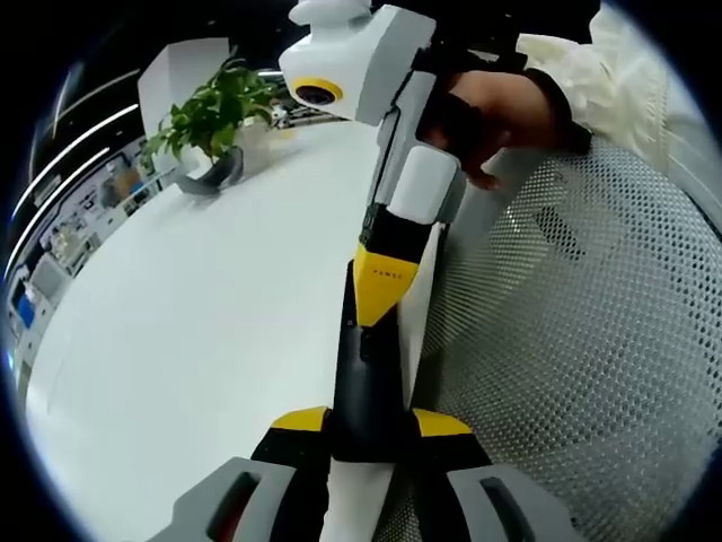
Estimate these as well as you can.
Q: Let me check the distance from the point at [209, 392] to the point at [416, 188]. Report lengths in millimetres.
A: 177
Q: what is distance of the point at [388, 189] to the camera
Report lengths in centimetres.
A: 8.6
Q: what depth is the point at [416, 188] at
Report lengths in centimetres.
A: 8.1
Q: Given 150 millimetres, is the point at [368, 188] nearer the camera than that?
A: no
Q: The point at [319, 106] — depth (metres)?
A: 0.110
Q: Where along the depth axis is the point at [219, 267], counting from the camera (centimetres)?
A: 22.2
